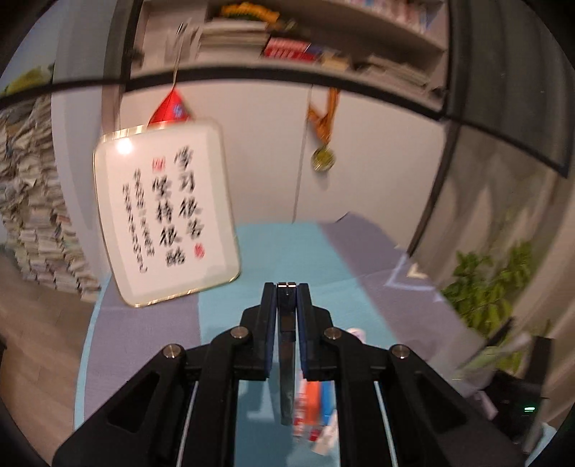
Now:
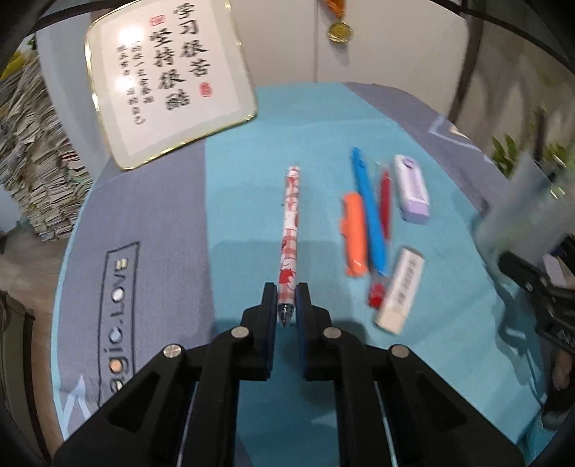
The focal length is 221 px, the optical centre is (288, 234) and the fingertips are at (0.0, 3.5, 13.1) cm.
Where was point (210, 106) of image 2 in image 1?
[202, 267]
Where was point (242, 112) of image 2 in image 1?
[228, 275]
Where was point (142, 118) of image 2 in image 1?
[145, 267]
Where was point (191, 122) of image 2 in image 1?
[186, 279]
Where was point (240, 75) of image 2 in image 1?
[228, 239]
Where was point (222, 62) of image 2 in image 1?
[214, 226]
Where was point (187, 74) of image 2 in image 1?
[184, 235]
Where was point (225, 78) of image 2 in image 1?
[215, 241]
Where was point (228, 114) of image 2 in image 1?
[216, 274]
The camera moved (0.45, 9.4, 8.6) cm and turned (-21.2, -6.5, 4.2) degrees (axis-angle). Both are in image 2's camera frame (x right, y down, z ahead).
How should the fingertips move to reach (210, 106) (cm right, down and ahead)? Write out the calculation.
Match in image 1: (202, 267)
Lens distortion: too large to triangulate
Depth by eye ≈ 21.9 cm
Right of the camera ≈ -9.3 cm
Down from the camera ≈ -15.3 cm
Offset = (right, down, depth) − fingertips = (-9.3, -15.3, 21.9) − (0.0, 3.5, 13.1) = (-9.3, -18.8, 8.8) cm
Between the fingers? no
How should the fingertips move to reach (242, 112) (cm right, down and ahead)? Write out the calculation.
Match in image 1: (228, 275)
Lens distortion: too large to triangulate
Depth by eye ≈ 23.9 cm
Right of the camera ≈ -5.7 cm
Down from the camera ≈ -15.0 cm
Offset = (right, down, depth) − fingertips = (-5.7, -15.0, 23.9) − (0.0, 3.5, 13.1) = (-5.7, -18.5, 10.8) cm
Between the fingers? no
